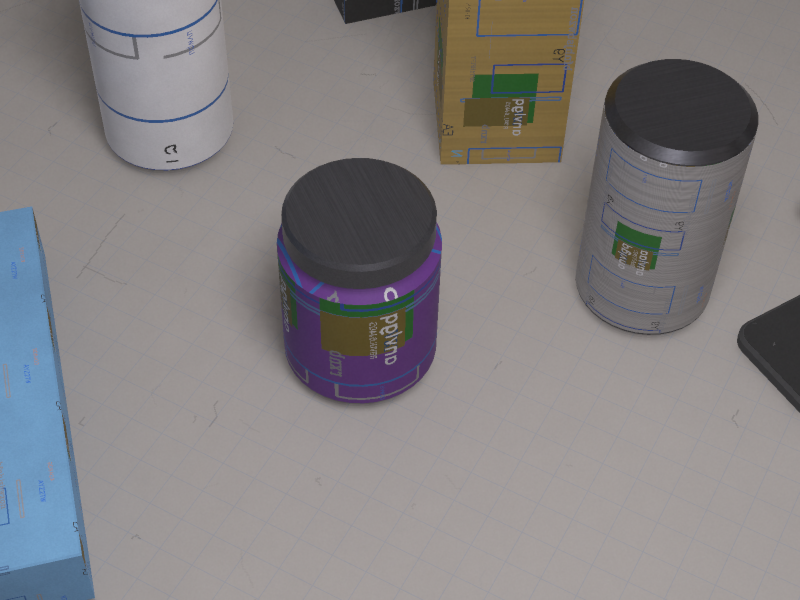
3D dist the can at [663, 193] to the jar at [359, 279]: 136 mm
measured distance the point at [56, 535] to the point at [688, 98]: 320 mm
depth at the jar at [359, 279]: 594 mm
camera range to the can at [663, 193]: 613 mm
the point at [13, 533] range from camera: 575 mm
measured depth of the point at [688, 98]: 619 mm
